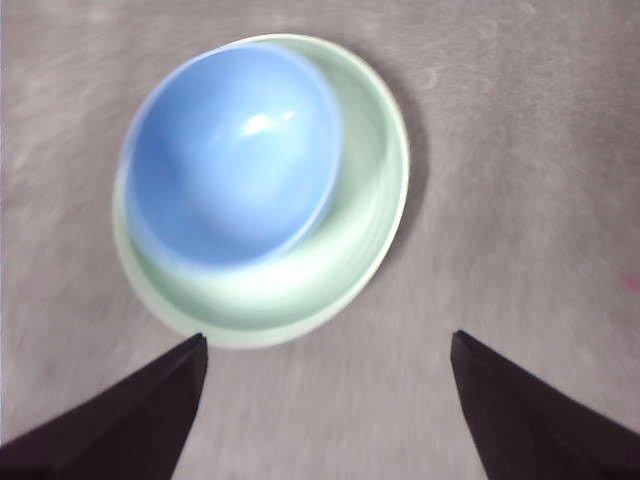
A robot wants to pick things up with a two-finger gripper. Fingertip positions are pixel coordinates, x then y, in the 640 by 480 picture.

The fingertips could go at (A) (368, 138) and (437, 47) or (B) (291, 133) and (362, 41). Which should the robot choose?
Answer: B

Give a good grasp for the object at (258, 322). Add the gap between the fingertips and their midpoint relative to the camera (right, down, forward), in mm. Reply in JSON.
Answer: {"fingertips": [[255, 218], [257, 292]], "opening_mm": 49, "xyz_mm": [-46, 11, 289]}

